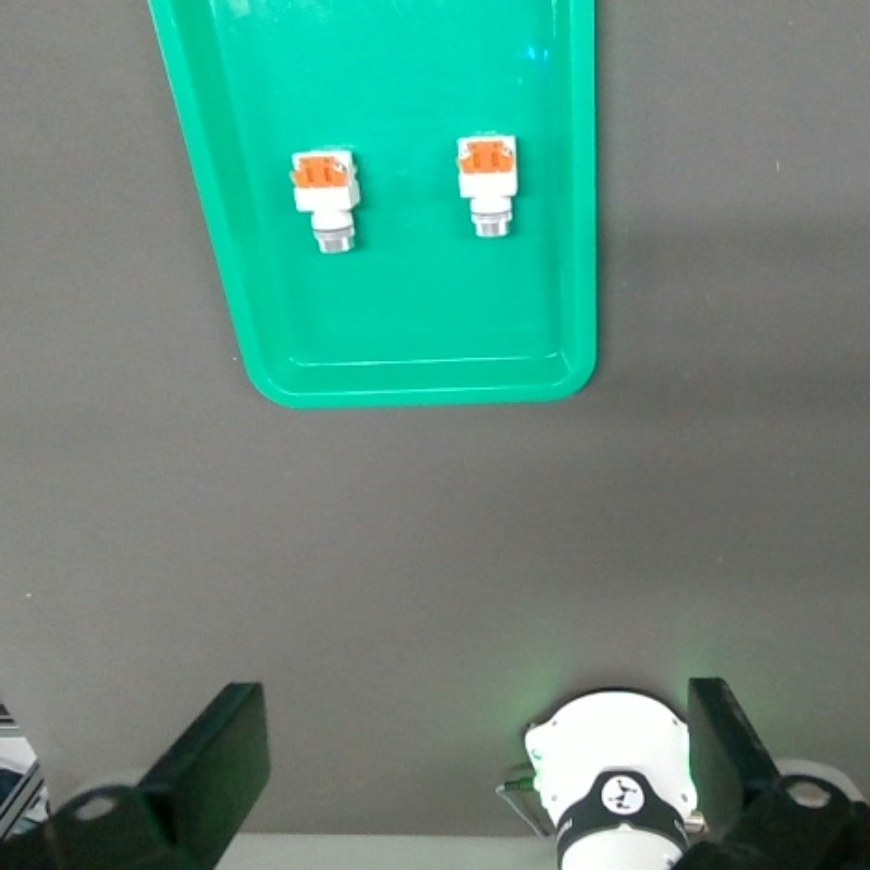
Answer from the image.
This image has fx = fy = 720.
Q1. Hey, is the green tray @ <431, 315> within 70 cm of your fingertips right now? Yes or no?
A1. yes

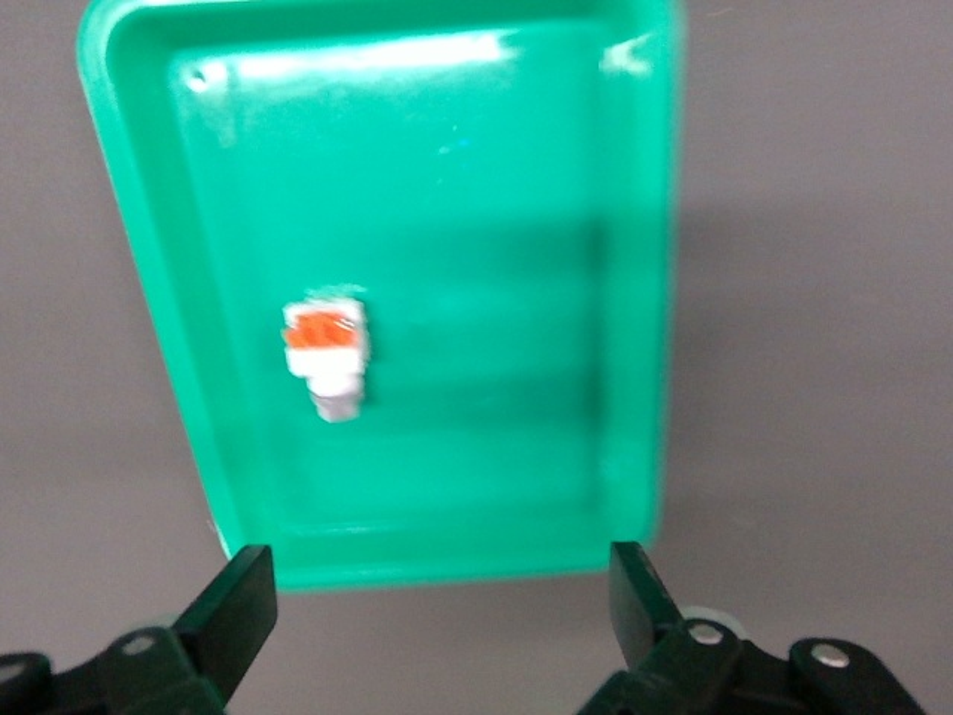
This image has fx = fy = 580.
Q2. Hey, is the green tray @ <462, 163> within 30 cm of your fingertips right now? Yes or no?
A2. yes

